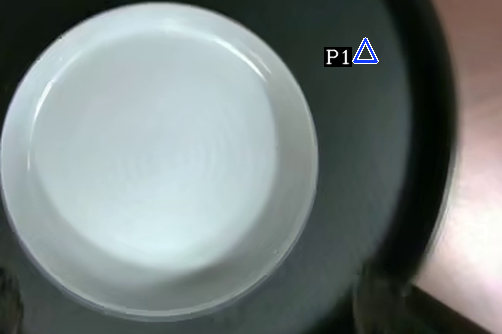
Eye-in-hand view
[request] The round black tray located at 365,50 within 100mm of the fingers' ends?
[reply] No.
